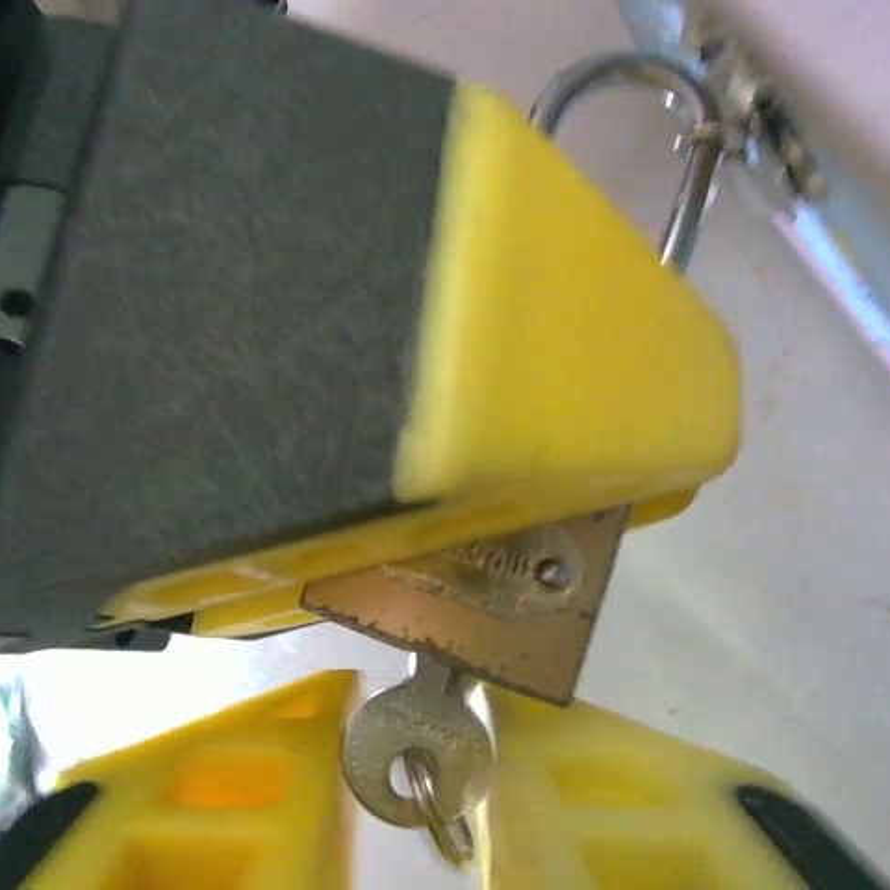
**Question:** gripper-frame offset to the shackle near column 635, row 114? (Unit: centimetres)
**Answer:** right by 4.9 centimetres, then up by 6.6 centimetres, then forward by 11.1 centimetres

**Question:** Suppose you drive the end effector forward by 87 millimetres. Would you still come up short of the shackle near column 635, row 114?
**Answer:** yes

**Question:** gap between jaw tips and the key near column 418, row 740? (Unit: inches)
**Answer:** ~0.7 inches

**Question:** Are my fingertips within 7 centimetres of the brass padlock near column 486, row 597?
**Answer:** yes

